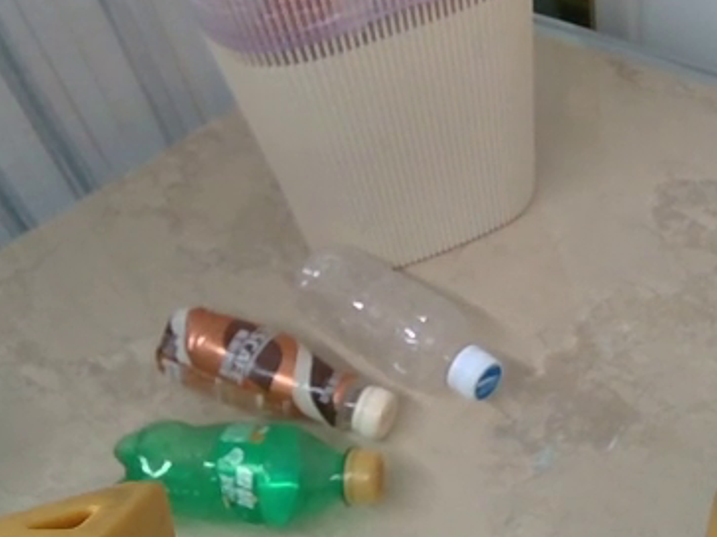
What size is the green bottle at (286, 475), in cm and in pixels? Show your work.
True span ≈ 15.5 cm
Endpoints: (126, 467), (382, 480)
Span in the image = sqrt((382 - 126)^2 + (480 - 467)^2) = 256 px
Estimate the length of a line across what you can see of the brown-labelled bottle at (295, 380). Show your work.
True span ≈ 16.5 cm
Endpoints: (163, 338), (396, 413)
Span in the image = sqrt((396 - 163)^2 + (413 - 338)^2) = 245 px
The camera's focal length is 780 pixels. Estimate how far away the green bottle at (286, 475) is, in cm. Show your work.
Depth = focal length * true span / span in the image = 780 * 15.5 / 256 = 47.2 cm
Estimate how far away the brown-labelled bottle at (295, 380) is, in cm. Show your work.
Depth = focal length * true span / span in the image = 780 * 16.5 / 245 = 52.5 cm
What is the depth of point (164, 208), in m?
0.736
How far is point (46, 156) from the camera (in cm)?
80.1
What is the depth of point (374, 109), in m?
0.531
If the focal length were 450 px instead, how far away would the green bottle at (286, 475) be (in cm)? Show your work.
Depth = focal length * true span / span in the image = 450 * 15.5 / 256 = 27.2 cm
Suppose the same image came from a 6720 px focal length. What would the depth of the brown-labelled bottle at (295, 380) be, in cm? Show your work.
Depth = focal length * true span / span in the image = 6720 * 16.5 / 245 = 452.6 cm
